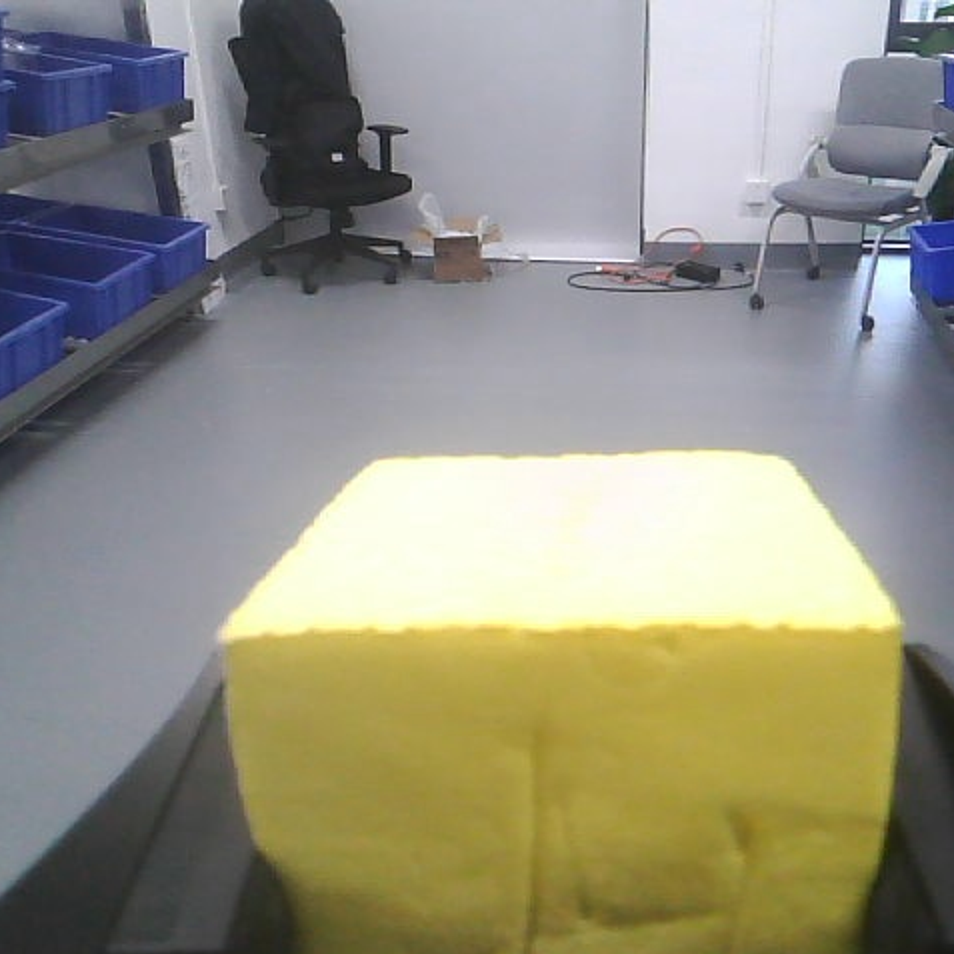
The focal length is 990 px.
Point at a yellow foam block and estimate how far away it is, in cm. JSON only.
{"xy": [565, 701], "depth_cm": 7.6}
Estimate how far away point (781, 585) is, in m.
0.081
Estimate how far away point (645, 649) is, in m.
0.075
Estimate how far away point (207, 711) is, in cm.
9.8
